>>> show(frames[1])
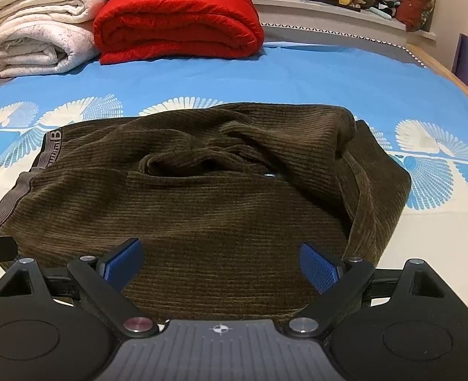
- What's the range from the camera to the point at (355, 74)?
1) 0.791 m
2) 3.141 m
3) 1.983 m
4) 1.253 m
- 1
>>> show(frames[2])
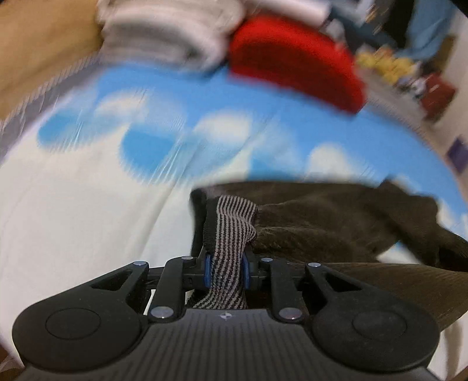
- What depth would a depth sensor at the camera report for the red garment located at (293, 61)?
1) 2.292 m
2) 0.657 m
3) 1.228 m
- 2
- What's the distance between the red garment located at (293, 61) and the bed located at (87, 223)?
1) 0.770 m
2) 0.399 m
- 1
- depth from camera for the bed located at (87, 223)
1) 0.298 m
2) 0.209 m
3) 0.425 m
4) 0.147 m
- 1
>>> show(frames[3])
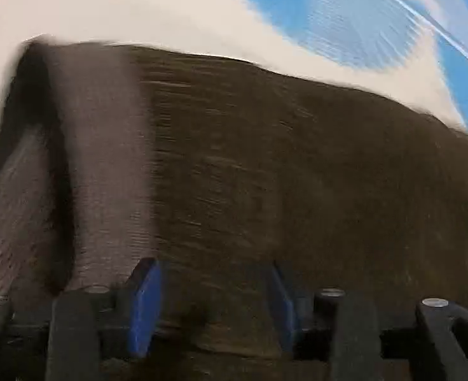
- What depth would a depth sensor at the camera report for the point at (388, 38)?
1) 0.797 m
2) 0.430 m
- 2
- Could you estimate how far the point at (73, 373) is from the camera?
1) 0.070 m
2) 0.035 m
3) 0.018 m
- 1
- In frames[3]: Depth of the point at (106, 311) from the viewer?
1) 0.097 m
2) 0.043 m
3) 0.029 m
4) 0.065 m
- 1
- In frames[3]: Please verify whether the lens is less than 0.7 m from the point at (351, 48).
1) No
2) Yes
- 2
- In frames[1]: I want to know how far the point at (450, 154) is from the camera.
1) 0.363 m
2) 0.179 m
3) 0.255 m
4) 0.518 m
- 4
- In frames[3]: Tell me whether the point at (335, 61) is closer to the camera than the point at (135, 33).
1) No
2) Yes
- 1
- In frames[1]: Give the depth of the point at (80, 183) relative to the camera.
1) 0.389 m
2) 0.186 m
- 1
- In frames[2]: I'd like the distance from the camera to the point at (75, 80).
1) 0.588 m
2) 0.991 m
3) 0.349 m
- 1
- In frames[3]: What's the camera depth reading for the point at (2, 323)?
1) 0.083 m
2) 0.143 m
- 1
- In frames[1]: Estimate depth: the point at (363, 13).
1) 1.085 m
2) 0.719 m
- 1
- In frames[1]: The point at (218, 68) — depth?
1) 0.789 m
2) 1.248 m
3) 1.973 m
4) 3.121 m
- 1
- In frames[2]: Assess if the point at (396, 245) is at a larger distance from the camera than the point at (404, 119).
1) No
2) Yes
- 1
